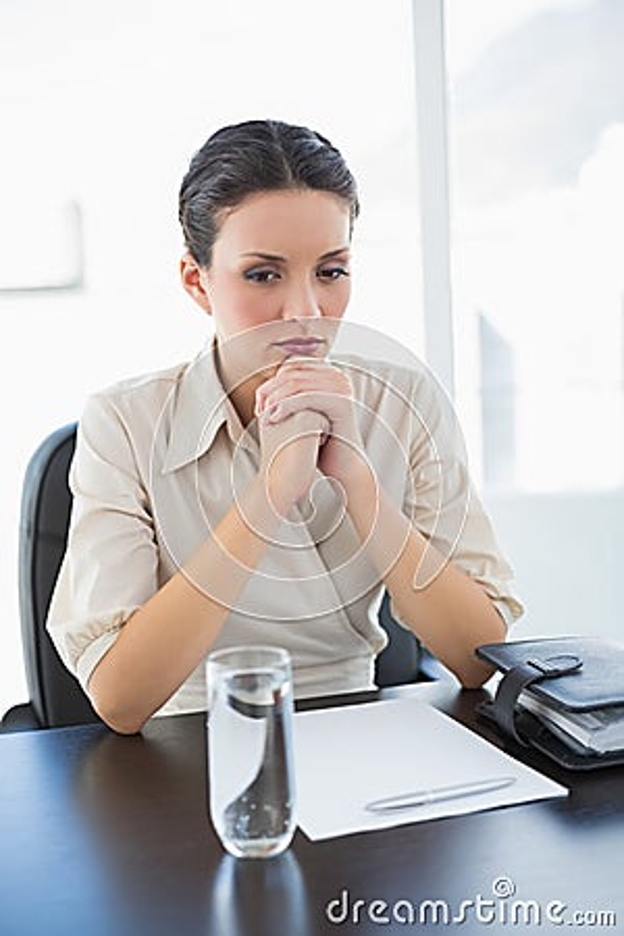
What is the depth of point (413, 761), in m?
1.162
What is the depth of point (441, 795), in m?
1.085
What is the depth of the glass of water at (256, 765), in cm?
97.3
